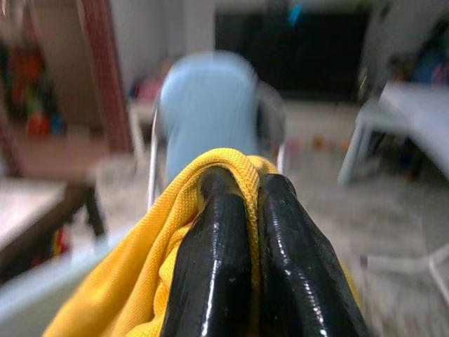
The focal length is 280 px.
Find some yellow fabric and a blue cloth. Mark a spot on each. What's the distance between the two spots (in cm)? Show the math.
Yellow fabric: pixel (111, 303), depth ≈ 10.9 cm
Blue cloth: pixel (209, 100), depth ≈ 86.8 cm
Difference in the image plane ≈ 27.4 cm
Depth difference = 86.8 − 10.9 = 75.9 cm
Straight-line distance = √(difference in the image plane² + depth difference²) = √(27.4² + 75.9²) = 80.7 cm
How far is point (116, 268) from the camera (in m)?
0.109
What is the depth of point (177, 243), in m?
0.096
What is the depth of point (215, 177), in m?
0.084
